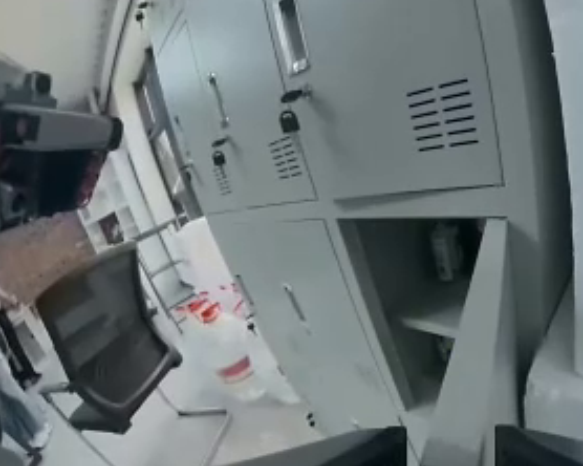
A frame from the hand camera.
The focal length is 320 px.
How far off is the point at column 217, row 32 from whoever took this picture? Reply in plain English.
Roughly 56.4 centimeters.

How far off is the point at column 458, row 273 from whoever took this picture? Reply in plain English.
Roughly 55.3 centimeters.

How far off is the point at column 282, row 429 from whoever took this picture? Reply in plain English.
Roughly 139.2 centimeters.

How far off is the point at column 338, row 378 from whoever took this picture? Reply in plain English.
Roughly 75.1 centimeters.

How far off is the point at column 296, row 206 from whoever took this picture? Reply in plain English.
Roughly 55.0 centimeters.

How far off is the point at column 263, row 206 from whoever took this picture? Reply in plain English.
Roughly 65.4 centimeters.

